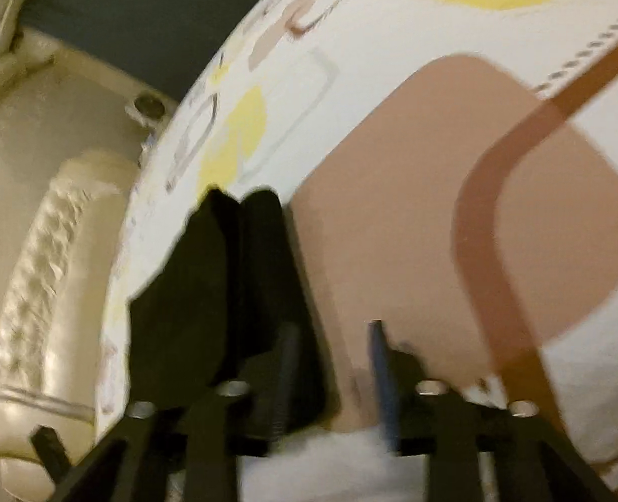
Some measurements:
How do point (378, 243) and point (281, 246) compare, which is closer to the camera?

Point (378, 243)

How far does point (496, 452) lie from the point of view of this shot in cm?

5.7 centimeters

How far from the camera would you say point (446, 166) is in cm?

14.0 centimeters

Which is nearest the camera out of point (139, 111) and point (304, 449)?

Point (304, 449)

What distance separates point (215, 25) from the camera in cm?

220.0 centimeters

